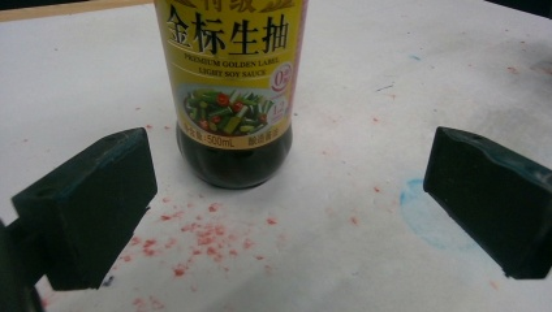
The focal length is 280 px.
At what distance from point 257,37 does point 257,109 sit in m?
0.046

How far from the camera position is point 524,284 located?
0.191 m

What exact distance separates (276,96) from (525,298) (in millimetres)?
211

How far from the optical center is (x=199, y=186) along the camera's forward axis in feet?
0.725

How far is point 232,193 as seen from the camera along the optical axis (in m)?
0.220

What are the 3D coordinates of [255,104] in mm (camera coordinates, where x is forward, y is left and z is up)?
(177, 13, 32)

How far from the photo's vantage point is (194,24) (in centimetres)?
14.2

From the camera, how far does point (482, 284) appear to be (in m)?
0.189

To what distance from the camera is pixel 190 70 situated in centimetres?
16.2

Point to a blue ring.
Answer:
(427, 211)

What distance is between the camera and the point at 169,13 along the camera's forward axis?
5.68 inches

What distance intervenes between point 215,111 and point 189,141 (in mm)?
37

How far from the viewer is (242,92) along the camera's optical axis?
6.67 inches

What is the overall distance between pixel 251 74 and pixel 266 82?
1.1 centimetres

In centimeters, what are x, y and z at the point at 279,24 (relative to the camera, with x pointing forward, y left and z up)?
(14.7, -0.2, 6.9)

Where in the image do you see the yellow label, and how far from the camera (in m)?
[229, 64], 0.156 m
